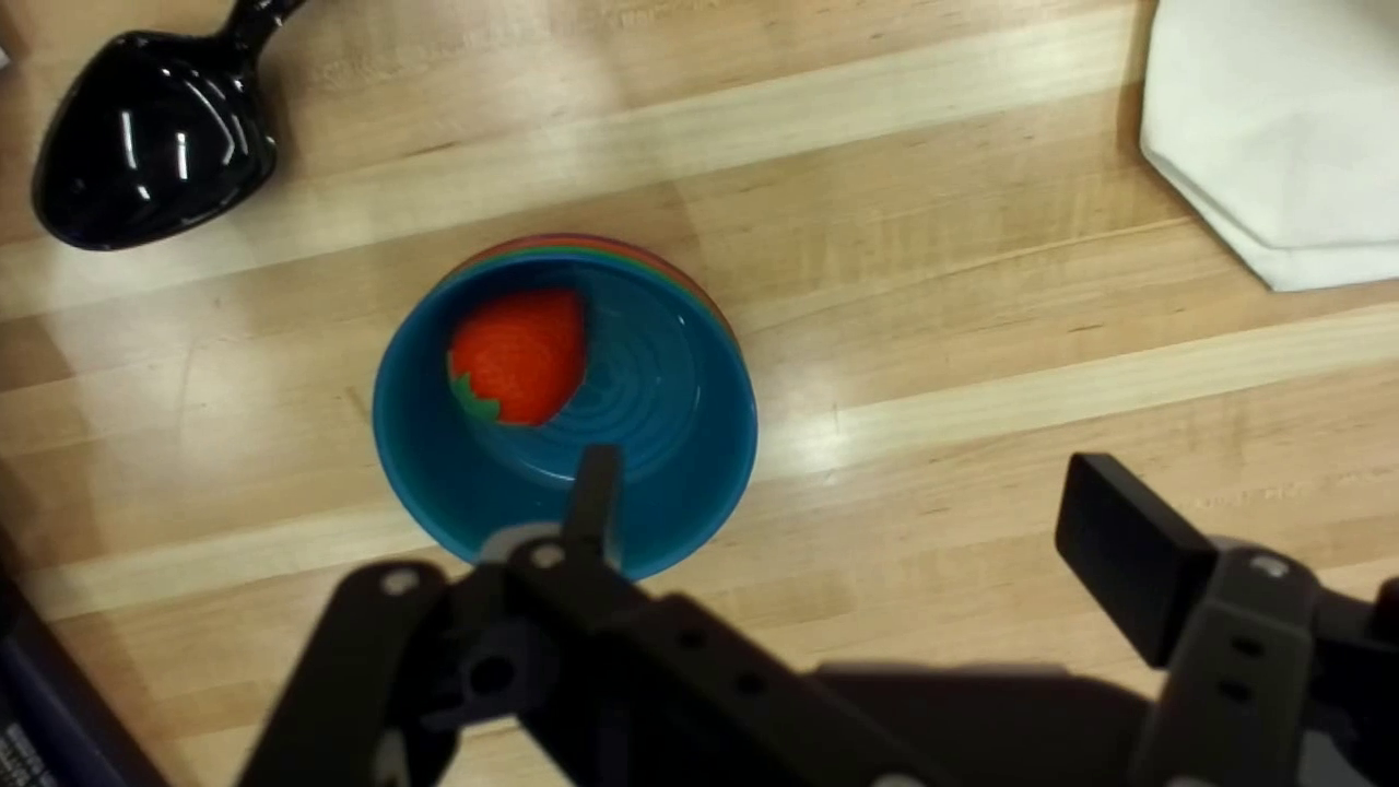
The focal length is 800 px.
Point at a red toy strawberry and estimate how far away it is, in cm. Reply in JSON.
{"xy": [517, 356], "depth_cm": 25.7}
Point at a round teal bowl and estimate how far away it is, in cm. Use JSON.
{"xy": [478, 473], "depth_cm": 30.2}
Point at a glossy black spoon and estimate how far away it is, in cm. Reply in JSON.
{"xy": [157, 154], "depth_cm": 25.1}
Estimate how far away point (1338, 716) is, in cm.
11.4
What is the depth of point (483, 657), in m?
0.11
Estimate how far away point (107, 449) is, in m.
0.32
